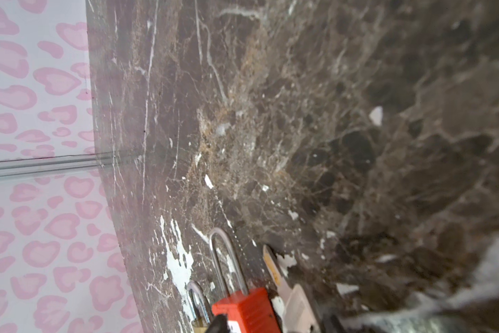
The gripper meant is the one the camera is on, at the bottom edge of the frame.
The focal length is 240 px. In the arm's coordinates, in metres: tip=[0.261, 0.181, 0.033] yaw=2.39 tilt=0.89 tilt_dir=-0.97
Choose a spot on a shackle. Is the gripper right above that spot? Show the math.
Shackle: at (216, 231)
Going straight down, the gripper lands at: (310, 298)
Gap right in the picture ≈ -0.063 m
Gap up in the picture ≈ 0.013 m
Picture right, in the arm's axes = (cos(yaw), sin(yaw)) = (cos(2.39), sin(2.39)) = (-0.731, 0.683)
Picture up, in the arm's axes = (-sin(yaw), cos(yaw)) = (-0.683, -0.731)
Move = gap right * picture right + gap up * picture up = -0.063 * (-0.731, 0.683) + 0.013 * (-0.683, -0.731) = (0.037, -0.053) m
New position = tip + move = (0.261, 0.181) + (0.037, -0.053) = (0.298, 0.128) m
Distance to move = sqrt(0.037^2 + (-0.053)^2) = 0.065 m
Lined up (within 0.02 m)? 0.065 >= 0.02, so no
